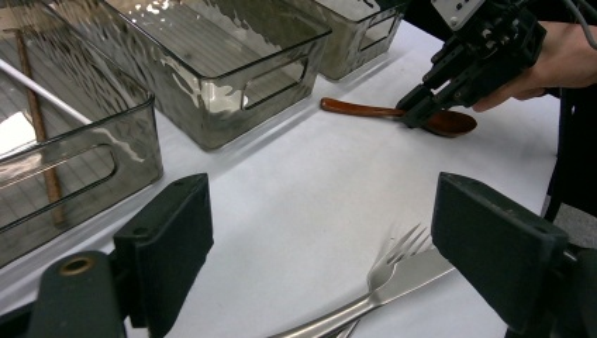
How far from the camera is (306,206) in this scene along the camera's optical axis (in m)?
0.253

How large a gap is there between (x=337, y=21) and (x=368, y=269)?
252 millimetres

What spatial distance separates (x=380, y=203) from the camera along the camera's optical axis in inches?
10.68

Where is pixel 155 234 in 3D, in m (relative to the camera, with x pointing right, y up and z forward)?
(-0.031, -0.014, 0.065)

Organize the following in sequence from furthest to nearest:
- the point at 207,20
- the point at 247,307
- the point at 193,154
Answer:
the point at 207,20
the point at 193,154
the point at 247,307

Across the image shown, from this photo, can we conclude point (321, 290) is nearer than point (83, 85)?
Yes

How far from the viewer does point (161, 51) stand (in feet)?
0.744

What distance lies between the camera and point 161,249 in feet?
0.217

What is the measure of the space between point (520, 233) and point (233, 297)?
17.2 cm

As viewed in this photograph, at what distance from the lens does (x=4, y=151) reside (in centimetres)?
22.5

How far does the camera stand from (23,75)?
0.259 metres

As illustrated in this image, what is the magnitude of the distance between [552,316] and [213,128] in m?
0.229

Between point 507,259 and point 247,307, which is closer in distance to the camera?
point 507,259

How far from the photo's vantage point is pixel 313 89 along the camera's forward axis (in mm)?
358

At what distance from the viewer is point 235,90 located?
235 millimetres

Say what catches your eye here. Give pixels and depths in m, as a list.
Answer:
- spoon (359, 109): 0.341 m
- fork (399, 249): 0.244 m

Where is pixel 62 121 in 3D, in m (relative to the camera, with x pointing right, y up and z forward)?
(-0.196, 0.040, 0.252)

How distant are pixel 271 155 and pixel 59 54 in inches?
8.11
